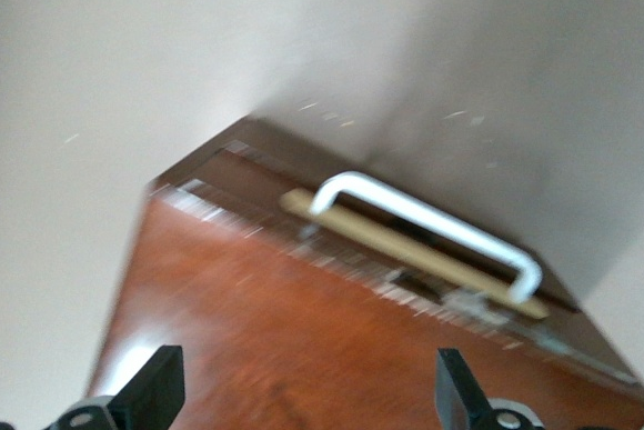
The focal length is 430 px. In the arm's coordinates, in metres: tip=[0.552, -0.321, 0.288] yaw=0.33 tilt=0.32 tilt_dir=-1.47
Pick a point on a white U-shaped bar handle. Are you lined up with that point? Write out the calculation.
White U-shaped bar handle: at (354, 183)
Where the gripper would land: (325, 251)
Offset right in the picture ≈ 0.016 m
Offset up in the picture ≈ 0.024 m
Picture right, in the arm's axes = (cos(yaw), sin(yaw)) = (cos(0.33), sin(0.33)) = (0.946, 0.324)
Picture up, in the arm's axes = (-sin(yaw), cos(yaw)) = (-0.324, 0.946)
Move = offset right × picture right + offset up × picture up = 0.016 × (0.946, 0.324) + 0.024 × (-0.324, 0.946) = (0.007, 0.028) m
New position = tip + move = (0.552, -0.321) + (0.007, 0.028) = (0.559, -0.293) m
Distance to move = √(0.007² + 0.028²) = 0.029 m
Lined up (within 0.02 m)? 0.029 ≥ 0.02, so no
